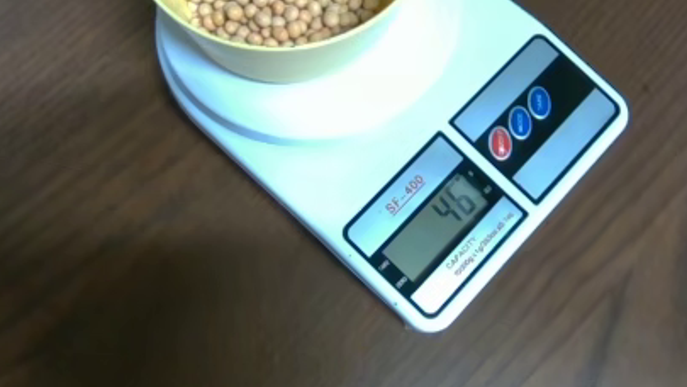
If the display at (455, 209) were dragged vertically to the bottom of the photo, would the bottom-right quarter contain it?

yes

Which side of the display at (455, 209) do I nudge, left or right, so it ends up farther from the middle of the image?

left

